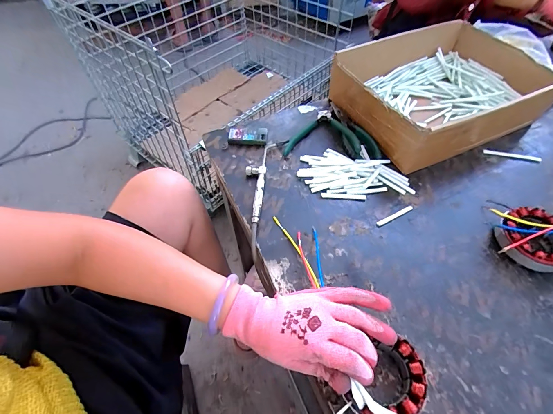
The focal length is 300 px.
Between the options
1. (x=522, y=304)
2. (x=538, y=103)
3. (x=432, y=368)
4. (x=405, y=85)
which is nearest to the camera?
(x=432, y=368)

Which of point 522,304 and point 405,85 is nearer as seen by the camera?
point 522,304

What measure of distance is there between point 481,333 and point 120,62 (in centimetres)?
101.7

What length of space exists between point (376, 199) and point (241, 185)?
207 millimetres

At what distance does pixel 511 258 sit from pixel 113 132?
1.48 metres

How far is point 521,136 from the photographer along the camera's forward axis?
21.59 inches

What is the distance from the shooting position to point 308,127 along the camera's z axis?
554mm

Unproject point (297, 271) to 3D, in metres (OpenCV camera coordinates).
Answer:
(0.027, 0.083, 0.390)

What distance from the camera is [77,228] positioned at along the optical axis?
311mm

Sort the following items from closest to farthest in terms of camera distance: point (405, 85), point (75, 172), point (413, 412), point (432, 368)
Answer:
point (413, 412) < point (432, 368) < point (405, 85) < point (75, 172)

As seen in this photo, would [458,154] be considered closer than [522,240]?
No

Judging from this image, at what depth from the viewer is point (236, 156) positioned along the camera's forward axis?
1.680ft

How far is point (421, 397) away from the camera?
0.935 feet

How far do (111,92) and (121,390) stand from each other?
999mm

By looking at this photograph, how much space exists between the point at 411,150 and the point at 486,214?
0.467 feet

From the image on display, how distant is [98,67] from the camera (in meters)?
0.99

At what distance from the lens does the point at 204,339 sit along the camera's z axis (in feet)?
2.87

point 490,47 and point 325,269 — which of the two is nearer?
point 325,269

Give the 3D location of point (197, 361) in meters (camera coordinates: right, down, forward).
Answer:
(-0.220, 0.428, 0.845)

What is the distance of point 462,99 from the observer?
58.5 cm

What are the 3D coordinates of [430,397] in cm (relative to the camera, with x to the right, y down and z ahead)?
(15.6, 19.2, 30.8)

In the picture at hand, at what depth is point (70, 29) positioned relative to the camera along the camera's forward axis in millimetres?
932

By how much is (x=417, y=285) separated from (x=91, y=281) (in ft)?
1.23
